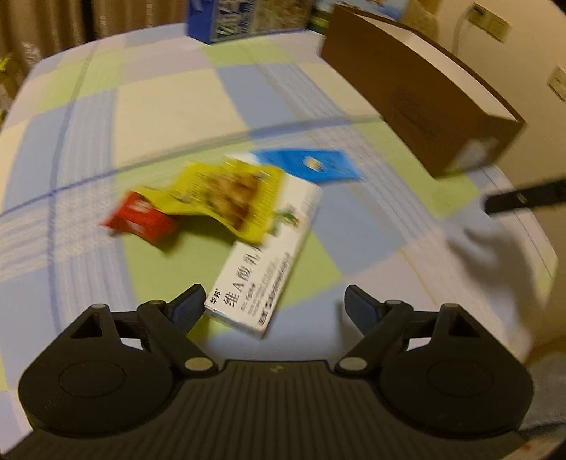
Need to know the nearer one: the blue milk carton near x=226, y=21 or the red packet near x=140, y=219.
red packet

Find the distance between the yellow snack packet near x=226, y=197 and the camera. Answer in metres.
0.184

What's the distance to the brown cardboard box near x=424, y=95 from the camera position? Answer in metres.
0.269

